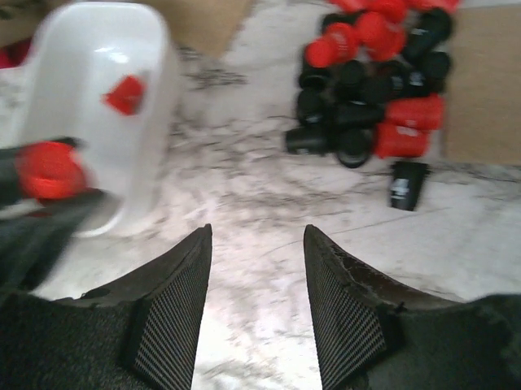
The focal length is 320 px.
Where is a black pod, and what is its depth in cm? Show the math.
Location: (433, 30)
Endpoints: (416, 26), (435, 45)
Size in pixels = √((435 - 416)² + (45 - 26)²) = 27 px
Actual size ≈ 2.5 cm
Depth = focal length × actual size / size in pixels = 320 × 2.5 / 27 = 29.6 cm
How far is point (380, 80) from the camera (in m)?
0.282
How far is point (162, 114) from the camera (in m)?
0.338
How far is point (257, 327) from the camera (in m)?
0.325
